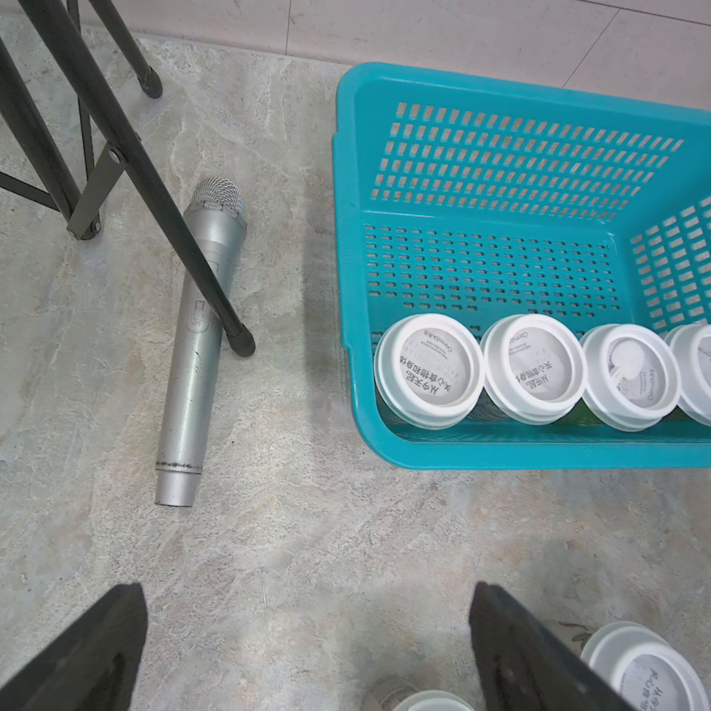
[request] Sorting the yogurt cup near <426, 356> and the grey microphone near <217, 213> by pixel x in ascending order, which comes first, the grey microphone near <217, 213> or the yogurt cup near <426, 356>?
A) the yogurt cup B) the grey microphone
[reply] B) the grey microphone
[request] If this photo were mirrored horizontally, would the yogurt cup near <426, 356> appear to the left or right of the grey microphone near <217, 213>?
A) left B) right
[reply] A) left
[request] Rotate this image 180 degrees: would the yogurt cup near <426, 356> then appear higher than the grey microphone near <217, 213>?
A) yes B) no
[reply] A) yes
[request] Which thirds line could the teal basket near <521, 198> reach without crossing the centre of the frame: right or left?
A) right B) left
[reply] A) right
